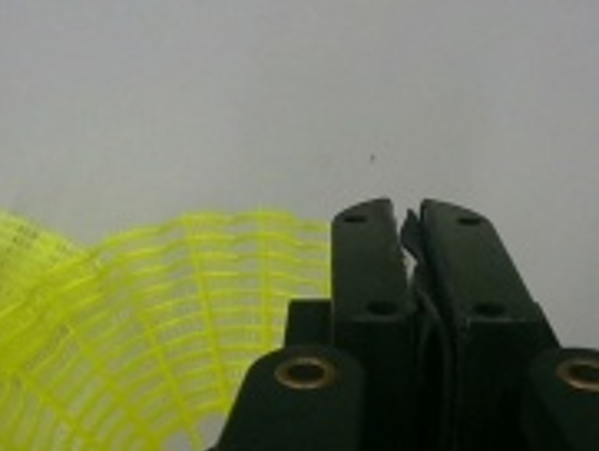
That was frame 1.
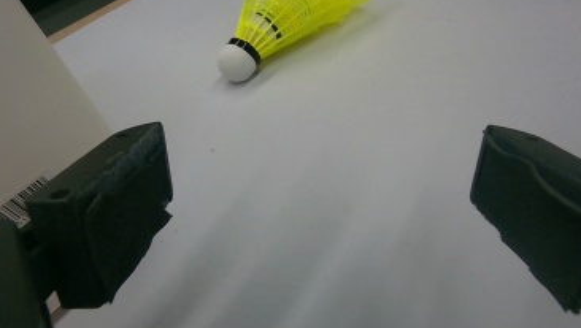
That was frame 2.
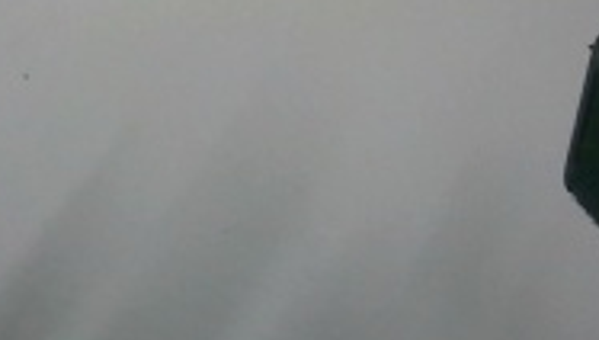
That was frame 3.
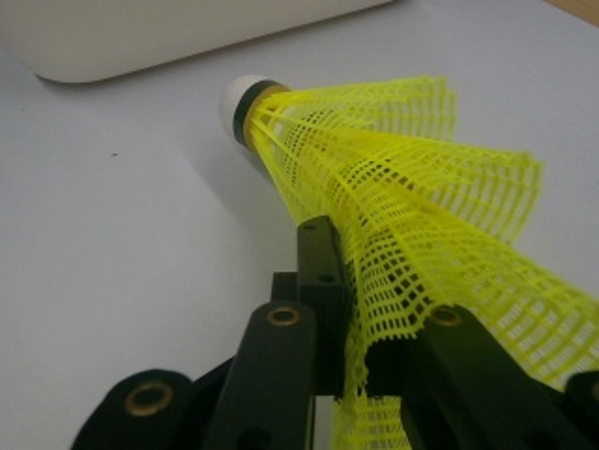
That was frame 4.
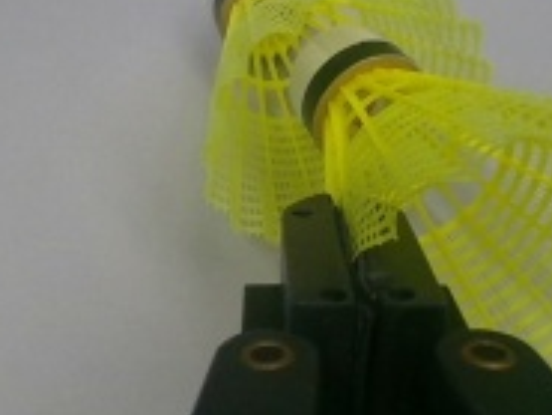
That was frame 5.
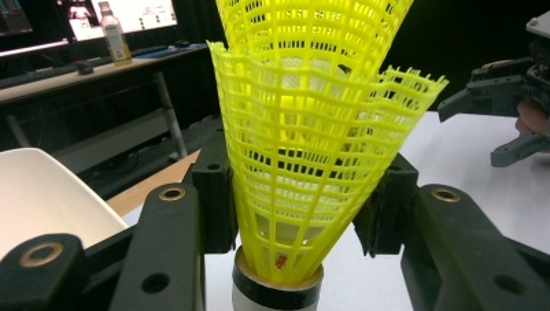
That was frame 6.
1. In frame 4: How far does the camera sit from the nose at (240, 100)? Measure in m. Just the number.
0.152
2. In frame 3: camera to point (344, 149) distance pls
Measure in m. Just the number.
0.162
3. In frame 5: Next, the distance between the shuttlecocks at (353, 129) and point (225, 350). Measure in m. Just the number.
0.059
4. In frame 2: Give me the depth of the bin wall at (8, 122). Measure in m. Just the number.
0.121
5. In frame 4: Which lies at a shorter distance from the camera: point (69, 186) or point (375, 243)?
point (375, 243)
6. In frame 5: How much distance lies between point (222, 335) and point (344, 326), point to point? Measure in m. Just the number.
0.069
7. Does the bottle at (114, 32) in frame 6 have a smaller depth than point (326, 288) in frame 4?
No
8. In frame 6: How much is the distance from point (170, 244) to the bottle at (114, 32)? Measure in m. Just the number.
1.377
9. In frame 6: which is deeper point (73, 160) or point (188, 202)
point (73, 160)
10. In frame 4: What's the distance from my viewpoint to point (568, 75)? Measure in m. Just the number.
0.222
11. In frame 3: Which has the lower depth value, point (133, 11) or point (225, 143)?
point (225, 143)
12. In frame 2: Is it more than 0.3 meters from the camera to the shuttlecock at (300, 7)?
No
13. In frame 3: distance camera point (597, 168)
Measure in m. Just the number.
0.091
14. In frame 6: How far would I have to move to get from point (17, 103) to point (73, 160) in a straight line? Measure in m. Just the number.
0.719
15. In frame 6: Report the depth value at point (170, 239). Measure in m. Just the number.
0.060
